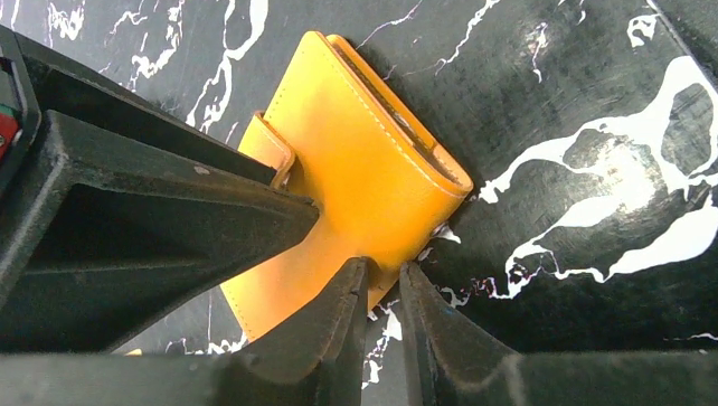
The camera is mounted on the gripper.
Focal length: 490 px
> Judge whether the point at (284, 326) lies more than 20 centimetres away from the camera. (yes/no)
No
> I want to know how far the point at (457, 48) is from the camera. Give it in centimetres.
Close to 13.6 centimetres.
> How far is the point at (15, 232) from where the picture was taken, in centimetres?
I'd say 8.9 centimetres.
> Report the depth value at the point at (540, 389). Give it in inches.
The camera is 1.2 inches from the point at (540, 389).
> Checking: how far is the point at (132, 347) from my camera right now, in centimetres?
That's 31.0 centimetres.
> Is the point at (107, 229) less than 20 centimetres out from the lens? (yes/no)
Yes
